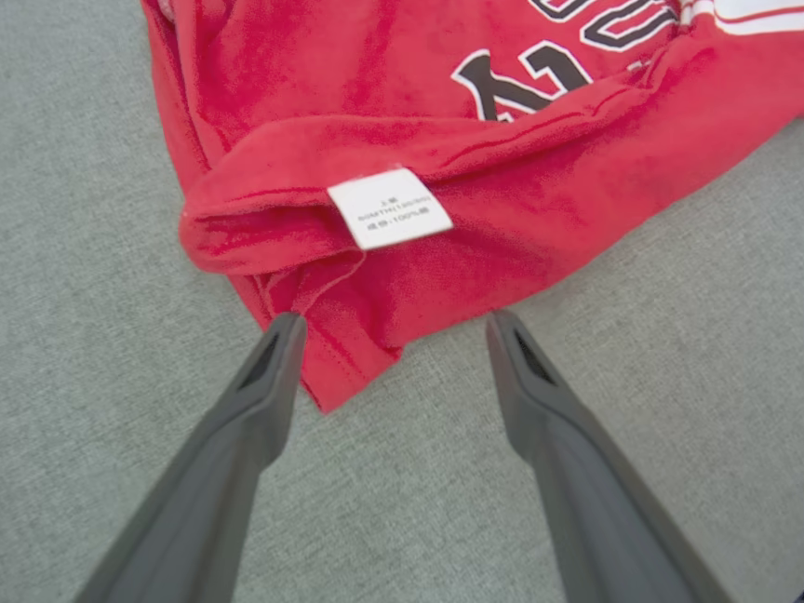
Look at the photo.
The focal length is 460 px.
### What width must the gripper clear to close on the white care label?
A gripper closing on the white care label needs an opening of about 2.7 centimetres.

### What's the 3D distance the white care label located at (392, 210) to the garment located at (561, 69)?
Taking depth into account, the white care label located at (392, 210) and the garment located at (561, 69) are 14.5 centimetres apart.

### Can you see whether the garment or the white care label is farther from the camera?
Measured from the camera, the farther of the garment and the white care label is the garment.

